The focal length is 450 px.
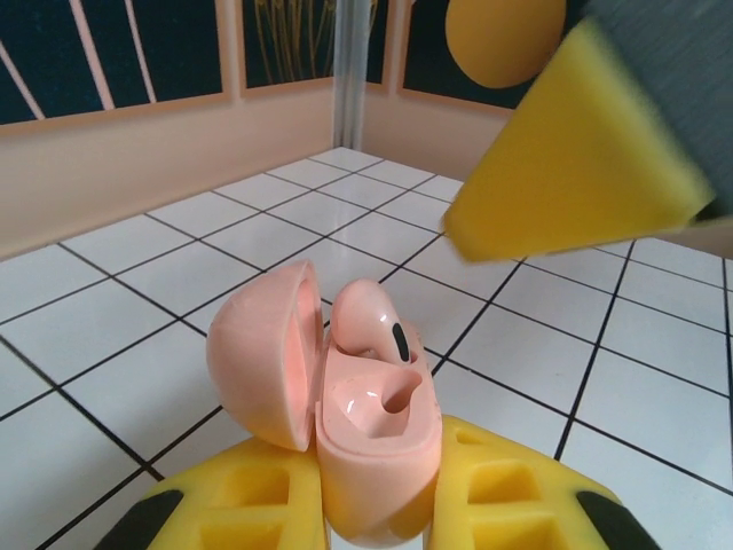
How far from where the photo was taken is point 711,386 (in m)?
0.359

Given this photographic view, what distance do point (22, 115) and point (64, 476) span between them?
36.9 centimetres

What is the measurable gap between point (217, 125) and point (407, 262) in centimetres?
35.4

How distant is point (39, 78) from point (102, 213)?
0.503ft

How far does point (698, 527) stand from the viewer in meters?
0.259

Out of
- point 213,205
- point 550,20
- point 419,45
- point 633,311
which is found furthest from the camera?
point 419,45

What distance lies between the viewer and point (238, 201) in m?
0.592

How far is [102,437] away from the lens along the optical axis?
0.916 feet

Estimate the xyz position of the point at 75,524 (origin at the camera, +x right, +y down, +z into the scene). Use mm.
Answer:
(-151, 129, 235)

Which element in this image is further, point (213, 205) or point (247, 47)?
point (247, 47)

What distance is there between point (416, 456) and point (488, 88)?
29.30 inches

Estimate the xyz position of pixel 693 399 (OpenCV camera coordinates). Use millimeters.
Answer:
(254, 94, 346)

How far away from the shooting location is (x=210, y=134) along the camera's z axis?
0.631m

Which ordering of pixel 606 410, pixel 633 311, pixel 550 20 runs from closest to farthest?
1. pixel 606 410
2. pixel 633 311
3. pixel 550 20

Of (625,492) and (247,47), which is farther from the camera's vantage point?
(247,47)

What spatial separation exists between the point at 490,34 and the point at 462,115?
0.403 feet

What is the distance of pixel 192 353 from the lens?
1.141 ft

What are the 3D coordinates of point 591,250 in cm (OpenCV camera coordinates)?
(27.7, -3.3, 54.9)

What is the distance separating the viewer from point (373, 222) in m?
0.569

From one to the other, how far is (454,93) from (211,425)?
64.8cm

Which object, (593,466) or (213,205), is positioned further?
(213,205)

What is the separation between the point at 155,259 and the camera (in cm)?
45.6

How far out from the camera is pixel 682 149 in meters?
0.063
